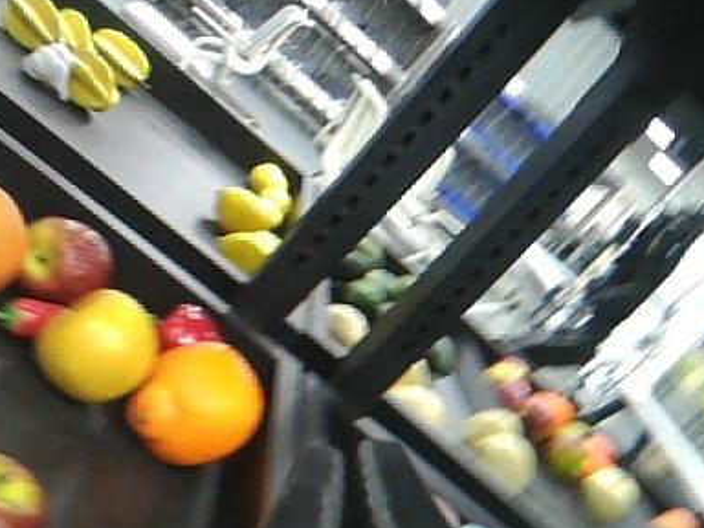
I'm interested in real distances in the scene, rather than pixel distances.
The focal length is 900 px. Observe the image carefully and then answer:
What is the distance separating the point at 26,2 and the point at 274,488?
887mm

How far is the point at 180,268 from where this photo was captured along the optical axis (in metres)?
0.912

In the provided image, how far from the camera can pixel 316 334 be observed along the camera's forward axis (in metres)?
0.954

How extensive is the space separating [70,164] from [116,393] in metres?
0.305

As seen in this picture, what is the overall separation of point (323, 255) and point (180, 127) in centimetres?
75.7

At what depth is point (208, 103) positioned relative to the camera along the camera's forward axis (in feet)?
5.082

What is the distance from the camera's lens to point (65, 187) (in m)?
0.786

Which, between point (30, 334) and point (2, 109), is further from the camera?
point (2, 109)

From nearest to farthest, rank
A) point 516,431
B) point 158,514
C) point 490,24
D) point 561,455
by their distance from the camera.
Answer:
point 158,514
point 490,24
point 516,431
point 561,455

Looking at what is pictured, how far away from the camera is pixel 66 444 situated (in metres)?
0.621

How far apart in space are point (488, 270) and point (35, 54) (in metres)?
0.670

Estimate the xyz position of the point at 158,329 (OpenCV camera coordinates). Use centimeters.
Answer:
(-16.0, 5.4, 74.7)

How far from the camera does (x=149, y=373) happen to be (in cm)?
68.5

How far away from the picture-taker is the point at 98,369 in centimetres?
63.8

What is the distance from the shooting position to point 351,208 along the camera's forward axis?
82.4 centimetres

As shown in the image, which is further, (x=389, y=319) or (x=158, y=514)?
(x=389, y=319)

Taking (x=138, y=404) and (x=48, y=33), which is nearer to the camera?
(x=138, y=404)

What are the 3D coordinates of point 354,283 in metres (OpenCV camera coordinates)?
(0.004, 0.030, 1.359)

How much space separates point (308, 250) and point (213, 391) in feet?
0.674

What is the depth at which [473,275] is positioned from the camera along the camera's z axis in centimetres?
84.6

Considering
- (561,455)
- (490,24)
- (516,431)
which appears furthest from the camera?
(561,455)

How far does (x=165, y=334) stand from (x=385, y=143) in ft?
0.830

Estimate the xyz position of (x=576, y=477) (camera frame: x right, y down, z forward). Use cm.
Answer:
(39.1, 37.3, 157.9)
